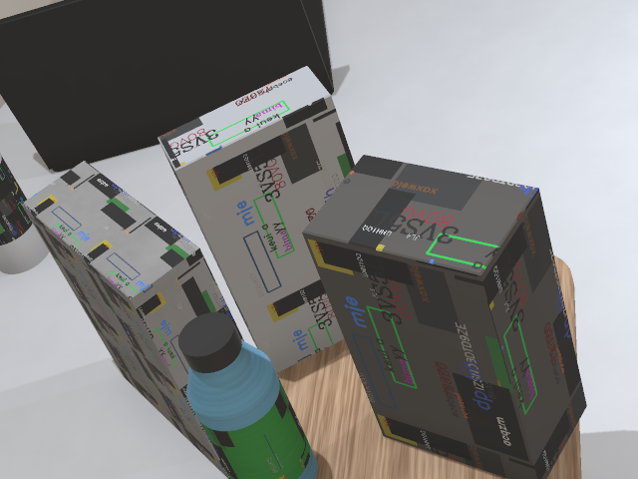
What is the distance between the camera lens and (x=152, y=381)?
98.4cm

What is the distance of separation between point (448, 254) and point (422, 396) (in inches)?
4.62

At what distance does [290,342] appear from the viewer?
2.486 feet

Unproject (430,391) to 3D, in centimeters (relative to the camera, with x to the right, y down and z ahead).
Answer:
(5.8, 7.9, 64.4)

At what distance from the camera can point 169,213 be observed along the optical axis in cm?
124.8

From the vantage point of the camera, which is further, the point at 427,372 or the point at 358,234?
the point at 427,372

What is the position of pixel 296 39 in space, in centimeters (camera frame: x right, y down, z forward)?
(-2.3, -20.1, 125.1)

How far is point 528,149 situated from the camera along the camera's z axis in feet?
3.82

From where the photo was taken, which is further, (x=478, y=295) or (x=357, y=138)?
(x=357, y=138)

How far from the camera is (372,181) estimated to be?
24.23 inches

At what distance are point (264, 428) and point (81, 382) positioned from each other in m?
0.49

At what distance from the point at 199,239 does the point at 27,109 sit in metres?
0.24

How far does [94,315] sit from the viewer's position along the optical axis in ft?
3.32

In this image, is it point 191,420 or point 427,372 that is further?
point 191,420

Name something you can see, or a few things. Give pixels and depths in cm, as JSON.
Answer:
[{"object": "box", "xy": [131, 285], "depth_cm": 85.0}]

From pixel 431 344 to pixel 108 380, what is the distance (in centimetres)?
54.8

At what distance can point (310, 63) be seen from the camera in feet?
4.19

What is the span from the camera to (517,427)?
621 millimetres
